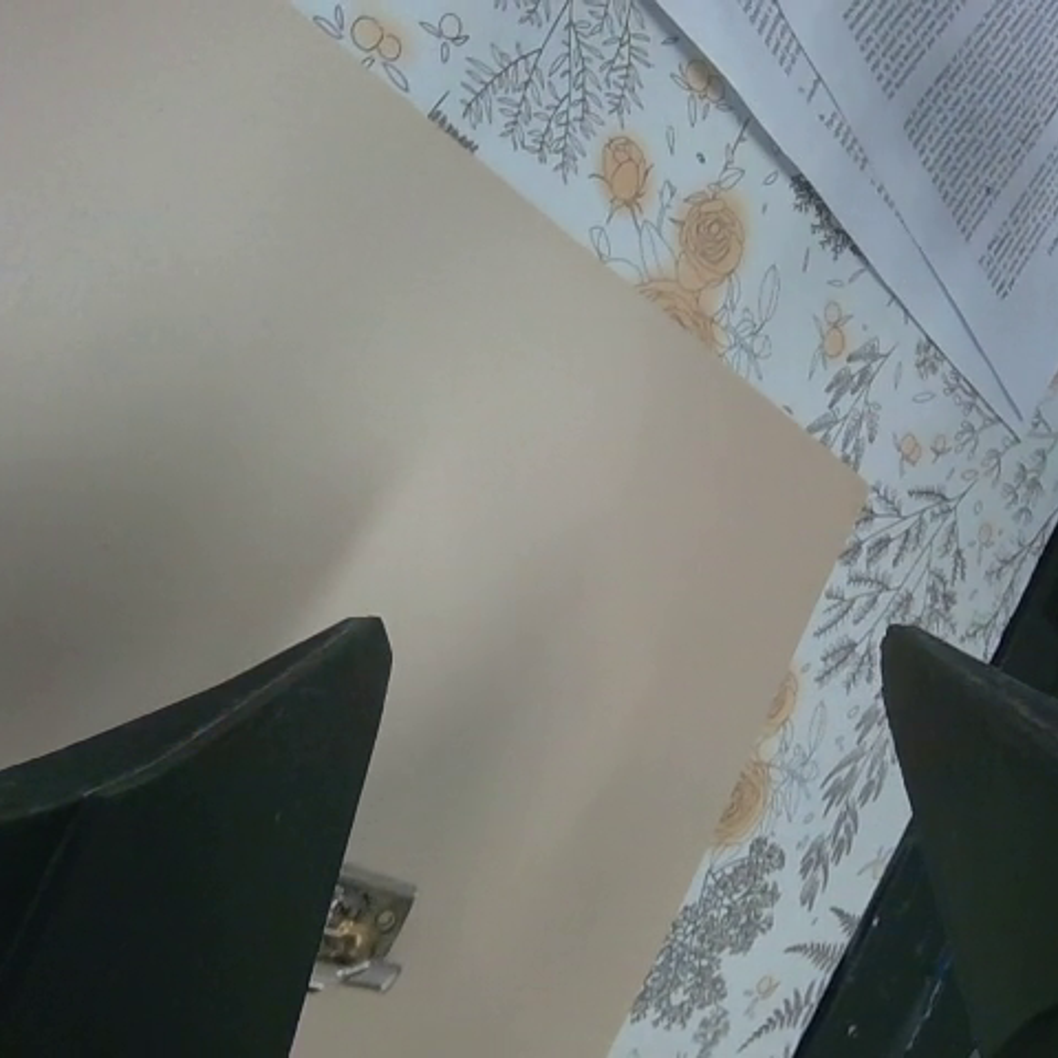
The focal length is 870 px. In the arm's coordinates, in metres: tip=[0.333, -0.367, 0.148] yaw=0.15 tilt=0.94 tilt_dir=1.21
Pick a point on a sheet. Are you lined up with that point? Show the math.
Sheet: pixel (287, 380)
Spot straight below the gripper: (404, 564)
Error right in the image ≈ -0.032 m
Error up in the image ≈ 0.052 m
Image right, in the arm's axes = (cos(yaw), sin(yaw)) = (cos(0.15), sin(0.15)) = (0.989, 0.149)
Image up, in the arm's axes = (-sin(yaw), cos(yaw)) = (-0.149, 0.989)
Move = error right × image right + error up × image up = -0.032 × (0.989, 0.149) + 0.052 × (-0.149, 0.989) = (-0.039, 0.047) m
Target = tip + move = (0.333, -0.367) + (-0.039, 0.047) = (0.294, -0.320) m
Distance to move = √((-0.039)² + 0.047²) = 0.061 m
Lined up (within 0.02 m)? 0.061 ≥ 0.02, so no
